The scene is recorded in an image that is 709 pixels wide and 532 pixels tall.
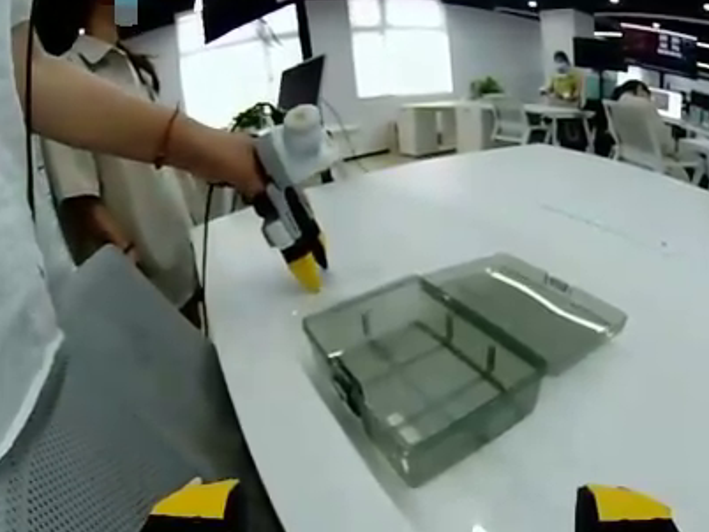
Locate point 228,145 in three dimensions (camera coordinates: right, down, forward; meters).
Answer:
(-0.134, -0.128, 0.363)

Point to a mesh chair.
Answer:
(76, 474)

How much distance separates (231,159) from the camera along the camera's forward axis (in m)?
0.365

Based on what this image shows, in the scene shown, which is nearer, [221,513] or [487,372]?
[221,513]

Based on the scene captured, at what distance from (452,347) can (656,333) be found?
0.695 feet

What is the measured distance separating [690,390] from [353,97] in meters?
5.453

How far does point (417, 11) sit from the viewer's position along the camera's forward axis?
4.803 meters

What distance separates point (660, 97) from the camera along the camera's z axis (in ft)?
6.087

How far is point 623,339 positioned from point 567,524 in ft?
0.660

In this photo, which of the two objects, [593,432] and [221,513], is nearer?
[221,513]

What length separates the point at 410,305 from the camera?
0.349 m

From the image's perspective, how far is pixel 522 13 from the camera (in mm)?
5084

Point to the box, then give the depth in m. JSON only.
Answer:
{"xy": [429, 360], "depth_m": 0.304}

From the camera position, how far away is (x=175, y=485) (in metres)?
0.181

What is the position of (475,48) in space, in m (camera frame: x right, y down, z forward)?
(1.804, -3.716, 5.241)

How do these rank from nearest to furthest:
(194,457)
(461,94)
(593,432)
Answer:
(593,432)
(194,457)
(461,94)

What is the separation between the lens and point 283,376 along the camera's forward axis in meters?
0.320

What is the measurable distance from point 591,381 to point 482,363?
0.308ft

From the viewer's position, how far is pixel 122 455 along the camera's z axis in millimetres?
166
